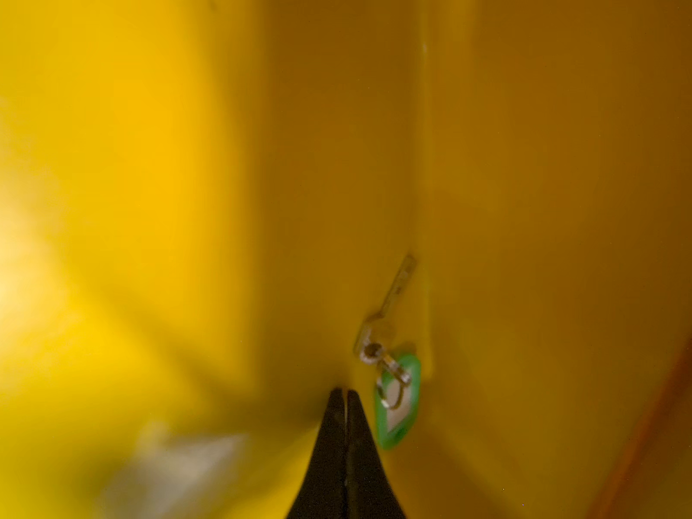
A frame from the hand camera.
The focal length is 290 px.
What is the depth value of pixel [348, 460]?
approximately 72 millimeters
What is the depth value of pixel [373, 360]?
approximately 101 millimeters
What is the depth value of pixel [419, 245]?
approximately 98 millimeters
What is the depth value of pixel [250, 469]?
approximately 86 millimeters
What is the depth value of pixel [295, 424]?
approximately 90 millimeters
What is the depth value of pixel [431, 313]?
approximately 105 millimeters
